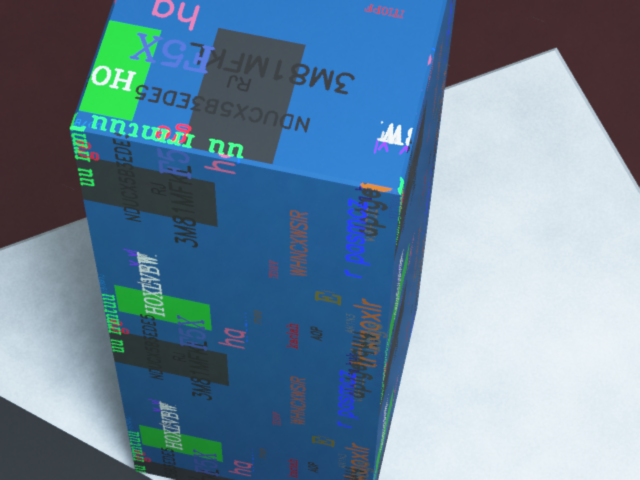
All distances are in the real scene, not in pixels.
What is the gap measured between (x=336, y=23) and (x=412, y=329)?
0.201m

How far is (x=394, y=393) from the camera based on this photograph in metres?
0.578

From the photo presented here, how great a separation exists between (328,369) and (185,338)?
0.125 ft

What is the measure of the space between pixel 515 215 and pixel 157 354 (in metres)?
0.172

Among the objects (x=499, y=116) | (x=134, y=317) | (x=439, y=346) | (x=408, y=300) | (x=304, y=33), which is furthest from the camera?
(x=499, y=116)

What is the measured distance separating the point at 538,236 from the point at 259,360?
16.5cm

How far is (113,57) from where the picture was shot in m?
0.425

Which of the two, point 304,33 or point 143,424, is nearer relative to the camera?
point 304,33

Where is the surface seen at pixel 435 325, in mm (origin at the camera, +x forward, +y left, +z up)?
(618, -37, -28)

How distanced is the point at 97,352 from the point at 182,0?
20.5 centimetres

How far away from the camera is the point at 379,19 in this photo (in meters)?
0.431

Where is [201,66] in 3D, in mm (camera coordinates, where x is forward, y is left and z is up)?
(424, 26, 38)

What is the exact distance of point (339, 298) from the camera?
18.03 inches

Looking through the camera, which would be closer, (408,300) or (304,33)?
(304,33)

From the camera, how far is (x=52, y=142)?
1566 mm

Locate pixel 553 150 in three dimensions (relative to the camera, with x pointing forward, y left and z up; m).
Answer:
(0.651, -0.079, 0.030)

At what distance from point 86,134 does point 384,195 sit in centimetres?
6.6

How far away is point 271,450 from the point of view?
1.806 feet

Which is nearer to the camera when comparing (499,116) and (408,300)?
(408,300)

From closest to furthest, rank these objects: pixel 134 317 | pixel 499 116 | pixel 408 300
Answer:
pixel 134 317 → pixel 408 300 → pixel 499 116

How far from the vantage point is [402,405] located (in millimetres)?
604

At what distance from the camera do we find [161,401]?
537mm

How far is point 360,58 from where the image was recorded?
426 millimetres
